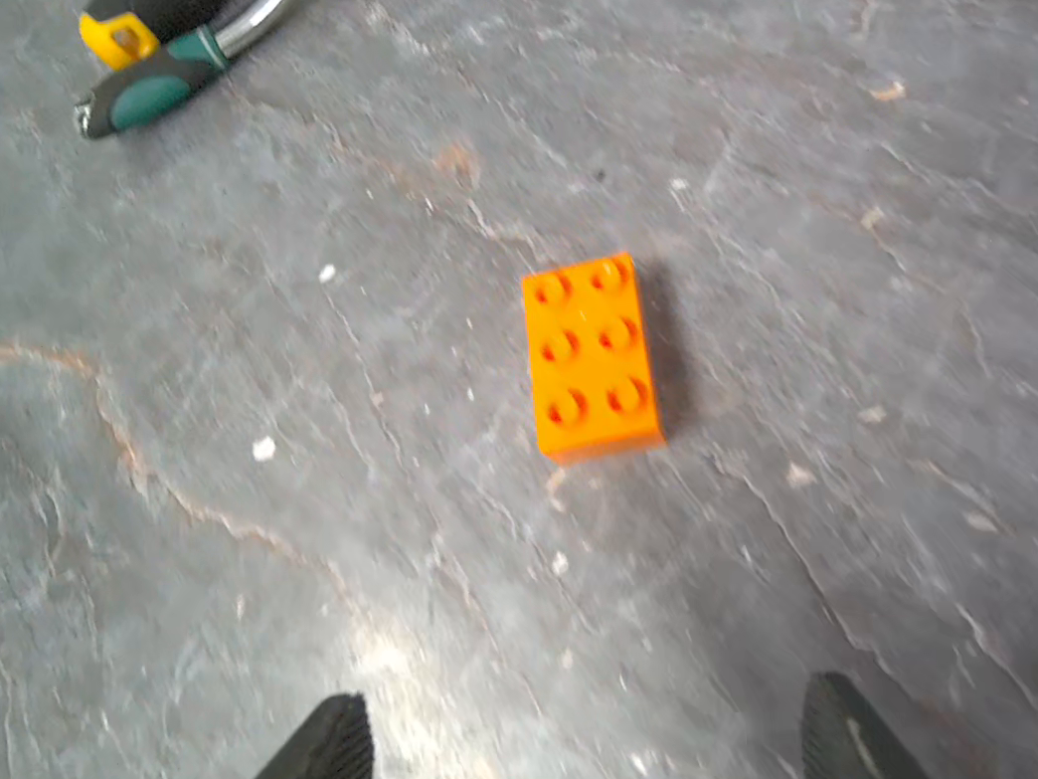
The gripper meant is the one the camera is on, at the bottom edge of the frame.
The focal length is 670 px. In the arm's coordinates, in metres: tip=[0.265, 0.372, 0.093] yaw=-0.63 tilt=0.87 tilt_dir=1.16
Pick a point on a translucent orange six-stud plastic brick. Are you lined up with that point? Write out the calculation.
Translucent orange six-stud plastic brick: pixel (597, 413)
Spot straight below the gripper: (653, 707)
Error right in the image ~ -0.010 m
Error up in the image ~ 0.066 m
Image right, in the arm's axes = (cos(yaw), sin(yaw)) = (cos(-0.63), sin(-0.63)) = (0.808, -0.589)
Image up, in the arm's axes = (-sin(yaw), cos(yaw)) = (0.589, 0.808)
Move = error right * image right + error up * image up = -0.010 * (0.808, -0.589) + 0.066 * (0.589, 0.808) = (0.031, 0.059) m
New position = tip + move = (0.265, 0.372) + (0.031, 0.059) = (0.296, 0.431) m
Distance to move = sqrt(0.031**2 + 0.059**2) = 0.067 m
Lined up (within 0.02 m)? 0.067 >= 0.02, so no
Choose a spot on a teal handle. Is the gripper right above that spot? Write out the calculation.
Teal handle: pixel (152, 85)
Spot straight below the gripper: (653, 707)
Error right in the image ~ -0.188 m
Error up in the image ~ 0.204 m
Image right, in the arm's axes = (cos(yaw), sin(yaw)) = (cos(-0.63), sin(-0.63)) = (0.808, -0.589)
Image up, in the arm's axes = (-sin(yaw), cos(yaw)) = (0.589, 0.808)
Move = error right * image right + error up * image up = -0.188 * (0.808, -0.589) + 0.204 * (0.589, 0.808) = (-0.032, 0.276) m
New position = tip + move = (0.265, 0.372) + (-0.032, 0.276) = (0.233, 0.648) m
Distance to move = sqrt((-0.032)**2 + 0.276**2) = 0.278 m
Lined up (within 0.02 m)? 0.278 >= 0.02, so no
